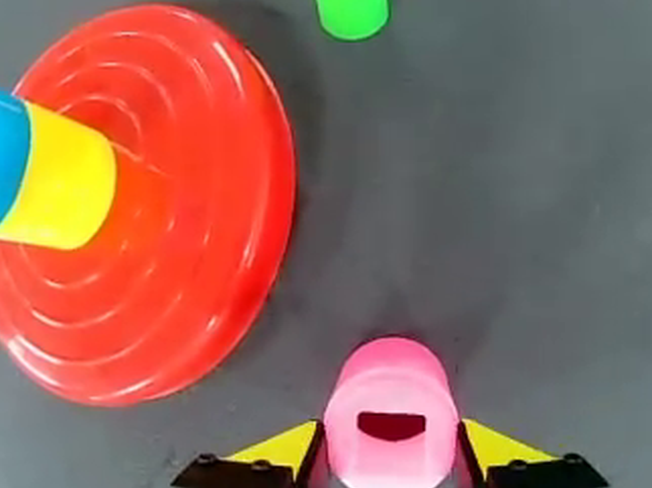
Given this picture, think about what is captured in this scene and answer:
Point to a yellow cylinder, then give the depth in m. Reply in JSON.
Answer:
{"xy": [67, 183], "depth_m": 0.124}

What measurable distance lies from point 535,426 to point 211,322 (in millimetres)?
123

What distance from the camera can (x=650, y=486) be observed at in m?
0.123

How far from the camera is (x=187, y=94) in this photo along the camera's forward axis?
14.7 centimetres

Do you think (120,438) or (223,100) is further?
(120,438)

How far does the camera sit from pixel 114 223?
0.485ft

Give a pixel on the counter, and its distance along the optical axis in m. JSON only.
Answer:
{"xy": [632, 205], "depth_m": 0.135}

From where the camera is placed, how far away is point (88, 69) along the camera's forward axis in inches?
6.16

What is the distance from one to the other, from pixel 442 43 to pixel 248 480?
161mm

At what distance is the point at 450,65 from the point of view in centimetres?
15.2

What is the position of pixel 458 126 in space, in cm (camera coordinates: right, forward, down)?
(4.8, 14.9, -4.4)

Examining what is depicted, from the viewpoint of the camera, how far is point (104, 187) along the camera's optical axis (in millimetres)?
142

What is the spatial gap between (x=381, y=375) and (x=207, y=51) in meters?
0.127

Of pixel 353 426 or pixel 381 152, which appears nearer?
pixel 353 426

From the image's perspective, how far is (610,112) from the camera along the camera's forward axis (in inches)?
5.46

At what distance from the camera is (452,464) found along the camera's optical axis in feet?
0.308

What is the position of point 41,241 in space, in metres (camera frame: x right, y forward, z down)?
(-0.103, 0.129, -0.003)

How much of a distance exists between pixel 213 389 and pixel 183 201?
0.072 meters

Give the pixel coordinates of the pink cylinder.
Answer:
[391, 426]
